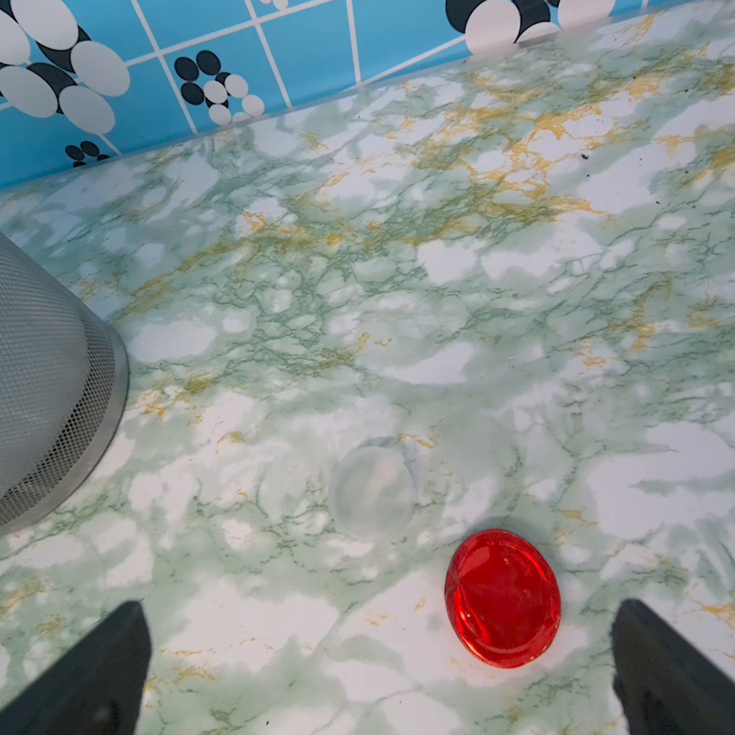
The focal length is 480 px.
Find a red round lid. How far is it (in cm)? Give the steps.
Location: (500, 580)
Endpoints: (452, 627), (551, 569)
Apparent size = sqrt((551 - 452)^2 + (627 - 569)^2) = 115 px
Physical size ≈ 6.1 cm
Depth = focal length * physical size / apparent size = 480 * 6.1 / 115 = 25.5 cm
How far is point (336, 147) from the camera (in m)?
0.474
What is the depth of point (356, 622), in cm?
28.2
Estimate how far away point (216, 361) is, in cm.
38.9
